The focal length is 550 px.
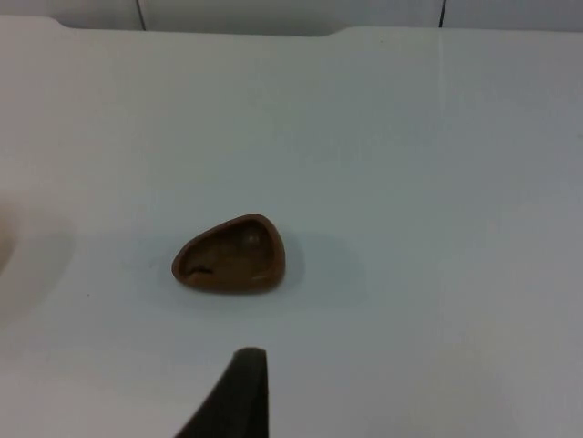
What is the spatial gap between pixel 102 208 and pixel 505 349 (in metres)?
0.374

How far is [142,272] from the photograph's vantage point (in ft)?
1.572

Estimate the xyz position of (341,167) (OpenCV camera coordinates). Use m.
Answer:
(0.051, -0.067, 0.554)

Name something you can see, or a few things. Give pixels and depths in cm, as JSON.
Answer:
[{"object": "cup", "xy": [229, 255], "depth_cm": 47.4}]

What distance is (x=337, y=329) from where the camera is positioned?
43.5cm

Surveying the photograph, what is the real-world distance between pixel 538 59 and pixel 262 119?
336 mm

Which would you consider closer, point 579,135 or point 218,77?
point 579,135

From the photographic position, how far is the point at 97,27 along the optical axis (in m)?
0.768

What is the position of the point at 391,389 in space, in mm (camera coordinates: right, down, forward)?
(73, 111, 402)

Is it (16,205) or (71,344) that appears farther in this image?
(16,205)

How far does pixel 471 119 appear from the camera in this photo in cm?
59.4

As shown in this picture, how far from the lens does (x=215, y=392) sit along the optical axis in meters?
0.097

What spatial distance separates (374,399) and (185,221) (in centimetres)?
23.6

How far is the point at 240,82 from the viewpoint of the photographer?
654 mm

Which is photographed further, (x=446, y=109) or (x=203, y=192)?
(x=446, y=109)

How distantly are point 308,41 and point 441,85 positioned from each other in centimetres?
18.1

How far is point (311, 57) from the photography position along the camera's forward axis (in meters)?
0.682

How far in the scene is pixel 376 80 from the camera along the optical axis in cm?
64.5
